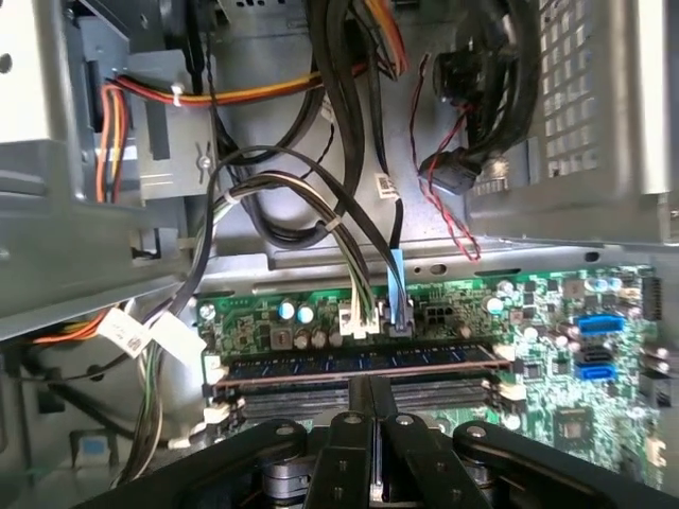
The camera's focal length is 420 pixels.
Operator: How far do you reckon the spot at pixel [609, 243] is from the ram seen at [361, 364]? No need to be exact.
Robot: Roughly 5 in.
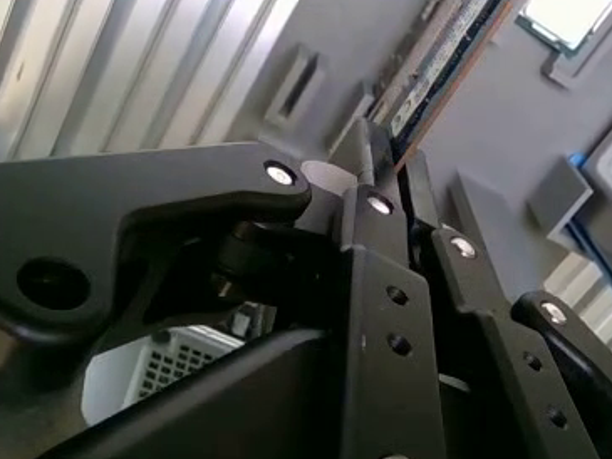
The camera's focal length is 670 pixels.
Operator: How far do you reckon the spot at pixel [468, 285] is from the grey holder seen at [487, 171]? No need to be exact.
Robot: Roughly 10 in.
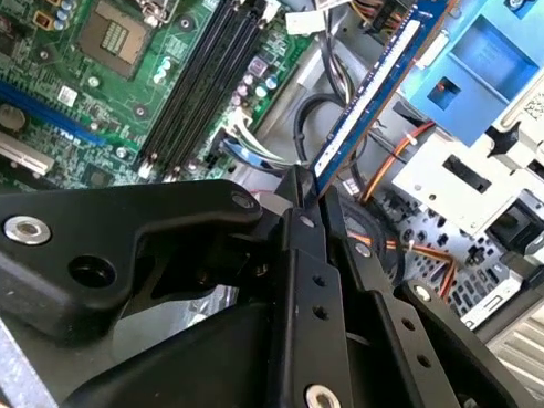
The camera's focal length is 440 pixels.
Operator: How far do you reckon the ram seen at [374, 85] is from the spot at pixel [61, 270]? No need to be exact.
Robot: Roughly 4 in.
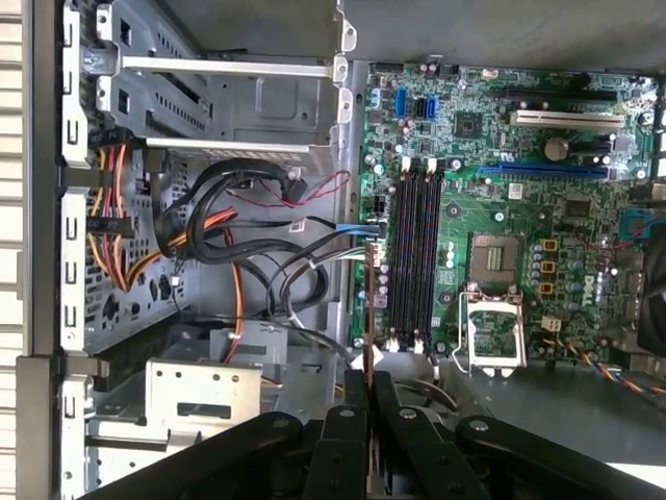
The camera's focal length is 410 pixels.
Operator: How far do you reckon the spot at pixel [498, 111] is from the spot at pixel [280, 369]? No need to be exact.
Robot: Roughly 11 in.
